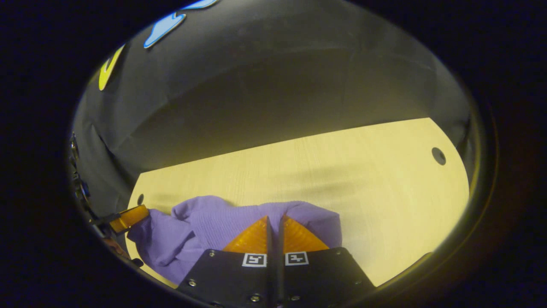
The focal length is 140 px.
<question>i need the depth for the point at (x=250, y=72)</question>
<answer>The point at (x=250, y=72) is at a depth of 0.169 metres.</answer>
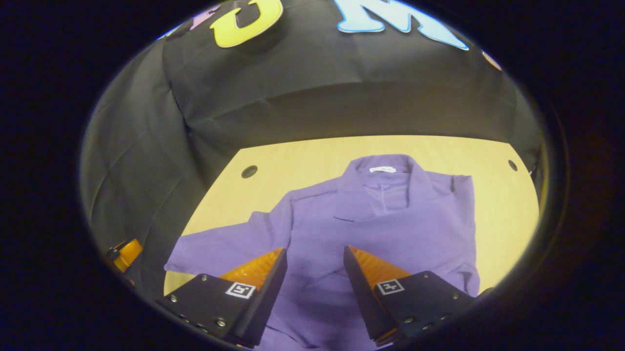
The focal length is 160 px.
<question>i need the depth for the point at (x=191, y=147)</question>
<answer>The point at (x=191, y=147) is at a depth of 0.485 metres.</answer>
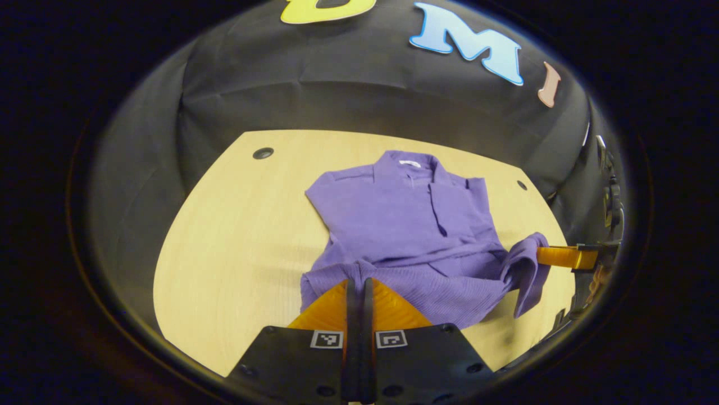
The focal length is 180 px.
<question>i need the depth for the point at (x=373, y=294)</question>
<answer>The point at (x=373, y=294) is at a depth of 0.117 metres.</answer>
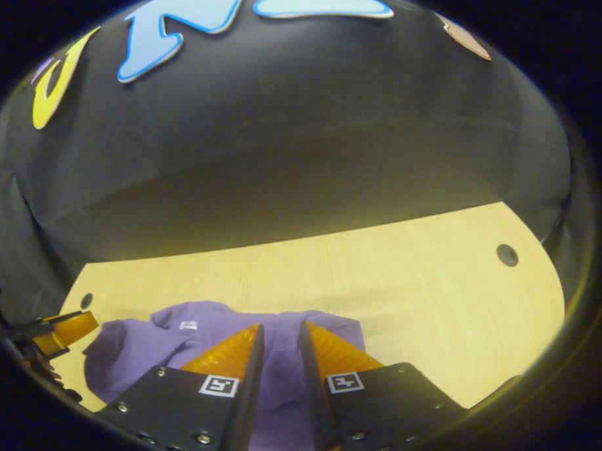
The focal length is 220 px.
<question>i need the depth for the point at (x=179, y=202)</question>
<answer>The point at (x=179, y=202) is at a depth of 0.290 metres.</answer>
